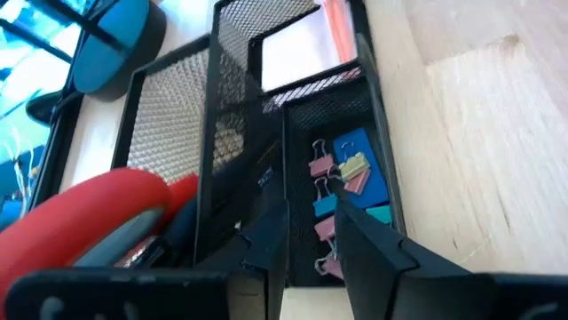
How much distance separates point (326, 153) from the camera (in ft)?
0.615

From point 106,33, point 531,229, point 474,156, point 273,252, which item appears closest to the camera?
point 273,252

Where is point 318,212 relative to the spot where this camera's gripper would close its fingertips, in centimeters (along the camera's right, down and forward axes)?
(0.9, 1.1, 6.7)

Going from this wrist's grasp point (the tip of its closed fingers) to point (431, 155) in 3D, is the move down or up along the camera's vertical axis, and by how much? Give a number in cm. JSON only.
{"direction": "up", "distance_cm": 2.3}

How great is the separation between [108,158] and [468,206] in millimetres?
352

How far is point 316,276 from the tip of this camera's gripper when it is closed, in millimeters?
72

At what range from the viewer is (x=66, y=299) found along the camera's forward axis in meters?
0.036

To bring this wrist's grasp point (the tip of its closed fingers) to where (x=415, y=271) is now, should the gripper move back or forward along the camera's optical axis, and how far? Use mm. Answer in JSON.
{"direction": "back", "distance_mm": 53}

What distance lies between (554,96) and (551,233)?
0.067 meters

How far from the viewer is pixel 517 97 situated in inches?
5.80

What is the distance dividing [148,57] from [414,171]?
33.1 cm

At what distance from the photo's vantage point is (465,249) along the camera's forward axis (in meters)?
0.138

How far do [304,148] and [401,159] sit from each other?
0.205 feet

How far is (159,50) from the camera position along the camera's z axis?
1.161 feet

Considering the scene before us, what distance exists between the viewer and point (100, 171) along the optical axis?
1.080 ft

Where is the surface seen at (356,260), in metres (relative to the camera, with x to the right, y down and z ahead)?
(0.020, 0.028, 0.082)

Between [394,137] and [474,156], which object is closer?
[474,156]

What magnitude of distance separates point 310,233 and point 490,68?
0.138 m

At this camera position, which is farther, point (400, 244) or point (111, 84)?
point (111, 84)

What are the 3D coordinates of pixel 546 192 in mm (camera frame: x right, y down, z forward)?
(119, 14, 130)

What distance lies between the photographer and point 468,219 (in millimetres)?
142

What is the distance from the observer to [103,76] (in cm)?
35.1

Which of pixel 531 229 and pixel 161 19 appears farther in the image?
pixel 161 19

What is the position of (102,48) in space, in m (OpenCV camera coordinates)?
(-0.244, -0.152, 0.377)

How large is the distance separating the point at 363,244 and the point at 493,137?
117 mm

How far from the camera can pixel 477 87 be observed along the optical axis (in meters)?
0.158

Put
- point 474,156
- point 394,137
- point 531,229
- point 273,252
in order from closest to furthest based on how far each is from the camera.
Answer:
1. point 273,252
2. point 531,229
3. point 474,156
4. point 394,137
